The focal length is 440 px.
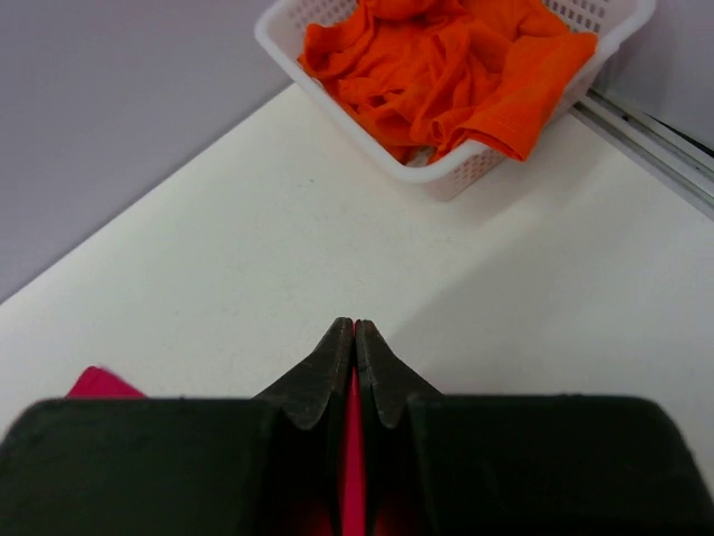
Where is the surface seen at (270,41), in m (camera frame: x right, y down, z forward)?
(-0.096, -0.255, 0.495)

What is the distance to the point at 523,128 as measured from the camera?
0.315 meters

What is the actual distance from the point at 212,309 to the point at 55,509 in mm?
499

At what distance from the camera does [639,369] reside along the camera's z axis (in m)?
0.334

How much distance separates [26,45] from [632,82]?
61.2 cm

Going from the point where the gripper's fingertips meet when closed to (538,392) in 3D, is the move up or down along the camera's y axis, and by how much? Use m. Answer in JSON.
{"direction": "down", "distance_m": 0.083}

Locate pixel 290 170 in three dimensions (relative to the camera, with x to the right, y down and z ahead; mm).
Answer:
(-80, -120, 550)

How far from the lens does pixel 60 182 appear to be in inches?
21.96

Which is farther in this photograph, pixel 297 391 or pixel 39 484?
pixel 297 391

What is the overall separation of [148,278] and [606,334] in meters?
0.514

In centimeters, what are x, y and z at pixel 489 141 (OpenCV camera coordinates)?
(10.1, -9.4, 32.9)

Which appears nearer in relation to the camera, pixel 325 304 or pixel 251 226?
pixel 325 304

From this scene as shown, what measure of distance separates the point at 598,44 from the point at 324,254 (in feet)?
1.018

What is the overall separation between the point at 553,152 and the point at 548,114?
0.123 meters

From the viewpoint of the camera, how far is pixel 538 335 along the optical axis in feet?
1.214

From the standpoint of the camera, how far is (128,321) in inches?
21.45

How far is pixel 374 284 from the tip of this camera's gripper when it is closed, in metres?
0.296

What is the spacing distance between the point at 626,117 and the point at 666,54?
0.237ft

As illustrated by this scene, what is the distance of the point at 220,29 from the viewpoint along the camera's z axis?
1.699 feet

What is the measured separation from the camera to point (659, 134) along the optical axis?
0.430 m

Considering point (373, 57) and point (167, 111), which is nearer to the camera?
point (373, 57)

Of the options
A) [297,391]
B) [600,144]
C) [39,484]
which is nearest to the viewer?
[39,484]

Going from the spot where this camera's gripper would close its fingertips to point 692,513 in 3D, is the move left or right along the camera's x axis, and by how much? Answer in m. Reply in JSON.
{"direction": "right", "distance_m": 0.025}

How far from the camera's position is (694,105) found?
40.0cm

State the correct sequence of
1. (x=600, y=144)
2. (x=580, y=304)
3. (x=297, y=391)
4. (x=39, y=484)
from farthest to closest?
1. (x=600, y=144)
2. (x=580, y=304)
3. (x=297, y=391)
4. (x=39, y=484)

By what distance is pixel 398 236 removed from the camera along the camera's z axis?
1.500 feet

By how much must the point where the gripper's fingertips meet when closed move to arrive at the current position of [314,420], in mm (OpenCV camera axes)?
(-3, 4, -85)
